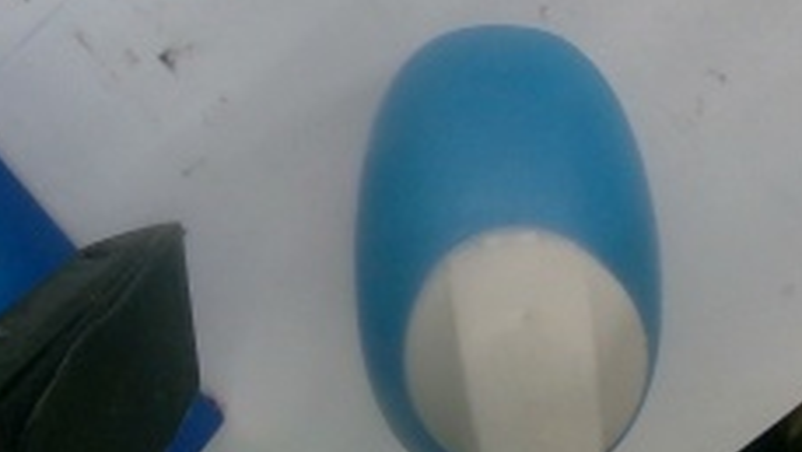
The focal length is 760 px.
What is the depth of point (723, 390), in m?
0.297
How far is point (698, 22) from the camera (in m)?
0.280
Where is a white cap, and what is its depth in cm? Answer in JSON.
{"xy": [527, 341], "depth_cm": 9.5}
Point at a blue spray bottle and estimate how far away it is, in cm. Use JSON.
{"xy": [506, 250], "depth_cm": 10.1}
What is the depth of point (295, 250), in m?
0.290
